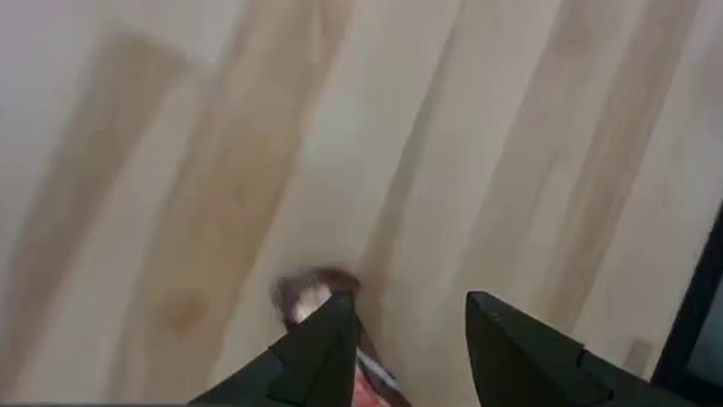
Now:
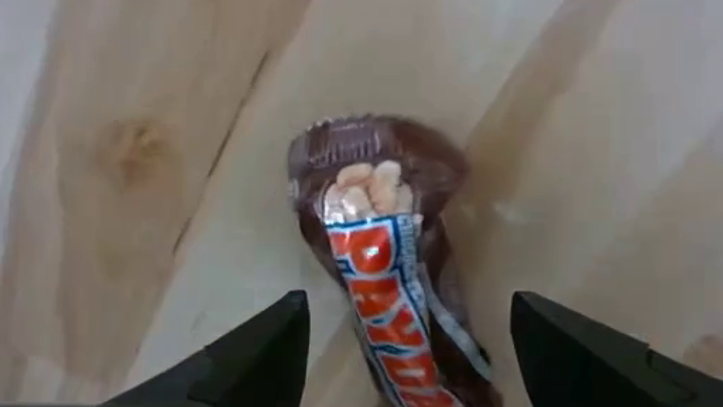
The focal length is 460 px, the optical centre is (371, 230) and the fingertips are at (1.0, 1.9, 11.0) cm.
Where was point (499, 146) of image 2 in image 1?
[373, 268]
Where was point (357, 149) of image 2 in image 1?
[306, 283]
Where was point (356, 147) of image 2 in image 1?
[305, 283]
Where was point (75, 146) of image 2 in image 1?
[154, 313]
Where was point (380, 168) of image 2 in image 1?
[319, 289]
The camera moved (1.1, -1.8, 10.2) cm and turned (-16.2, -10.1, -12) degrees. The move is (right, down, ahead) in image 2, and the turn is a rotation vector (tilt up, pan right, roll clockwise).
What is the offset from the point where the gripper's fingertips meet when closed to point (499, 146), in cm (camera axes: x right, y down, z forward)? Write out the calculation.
In image 1: (373, 268)
Lens distortion: small
With the camera's turn undone = (373, 268) rotated by (16.2, 10.1, 12) degrees = (461, 145)
Disparity in x = 461 - 499 = -38 px
Pixels from centre = 461 - 371 = 90 px
Depth = (focal length * move right - pixels from centre * move ahead) / disparity = (460 * 1.1 - 90 * 10.2) / (-38) = (506 - 918) / (-38) = -412 / (-38) = 10.8 cm
Right of the camera = (x - centre x) * depth / focal length = (499 - 371) * 10.8 / 460 = 3.0 cm
Down from the camera = (y - centre y) * depth / focal length = (146 - 230) * 10.8 / 460 = -2.0 cm
From the fingertips = (right, down, depth) - fingertips = (3.0, -2.0, 10.8) - (1.0, 1.9, 11.0) = (2.0, -3.9, -0.2) cm
Is that point where the fingertips would close? no
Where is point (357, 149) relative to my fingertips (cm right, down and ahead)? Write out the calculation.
In image 1: (306, 283)
Lens distortion: small, but the point shifts too little to triangulate reliably
Estimated depth: about 9.1 cm
Right of the camera = (x - centre x) * depth / focal length = (357 - 371) * 9.1 / 460 = -0.3 cm
Down from the camera = (y - centre y) * depth / focal length = (149 - 230) * 9.1 / 460 = -1.6 cm
From the fingertips = (right, down, depth) - fingertips = (-0.3, -1.6, 9.1) - (1.0, 1.9, 11.0) = (-1.3, -3.5, -1.9) cm
Is that point where the fingertips would close? no
